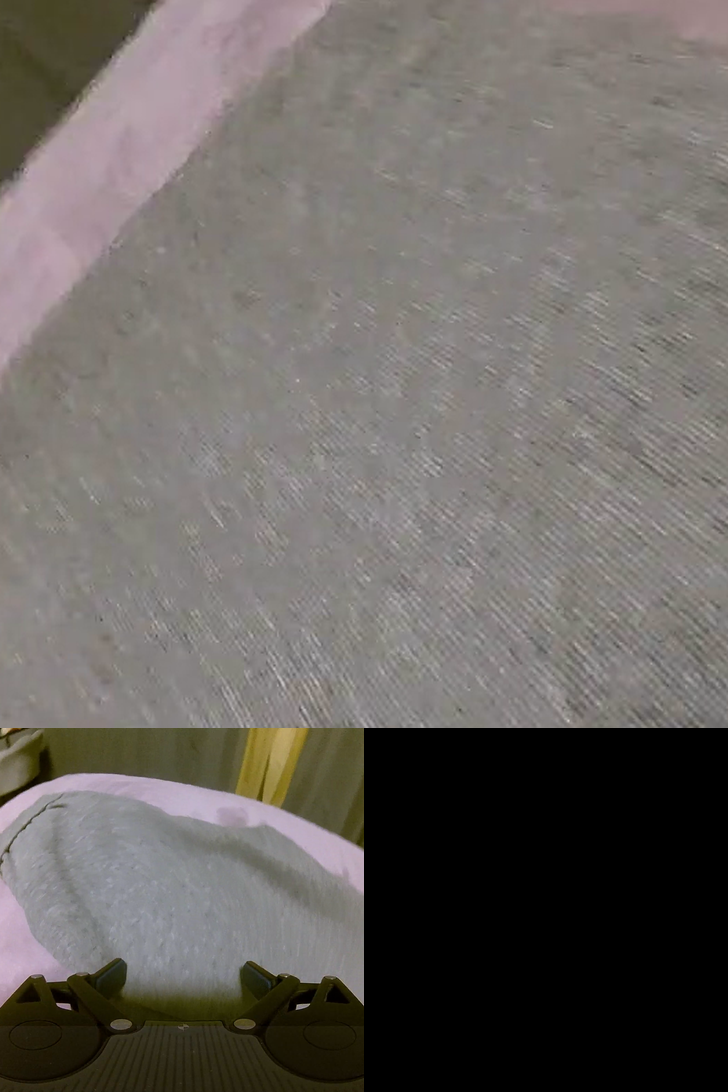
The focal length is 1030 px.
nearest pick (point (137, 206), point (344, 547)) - point (344, 547)
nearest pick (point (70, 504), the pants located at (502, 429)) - the pants located at (502, 429)
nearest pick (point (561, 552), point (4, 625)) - point (561, 552)
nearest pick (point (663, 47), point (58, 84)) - point (663, 47)
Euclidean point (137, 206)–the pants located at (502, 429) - 21.3 cm
